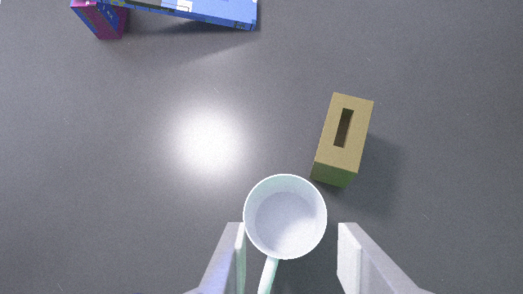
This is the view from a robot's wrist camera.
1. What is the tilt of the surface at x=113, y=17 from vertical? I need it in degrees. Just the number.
0
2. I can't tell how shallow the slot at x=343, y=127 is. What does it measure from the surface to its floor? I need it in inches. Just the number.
0.7
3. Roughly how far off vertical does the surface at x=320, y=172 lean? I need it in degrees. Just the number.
0
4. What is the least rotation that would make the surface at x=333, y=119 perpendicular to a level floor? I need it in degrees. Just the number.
90
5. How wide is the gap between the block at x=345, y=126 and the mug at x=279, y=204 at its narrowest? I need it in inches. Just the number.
0.8
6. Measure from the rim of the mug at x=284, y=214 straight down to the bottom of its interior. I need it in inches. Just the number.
2.5
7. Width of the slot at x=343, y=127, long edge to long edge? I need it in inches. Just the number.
0.4
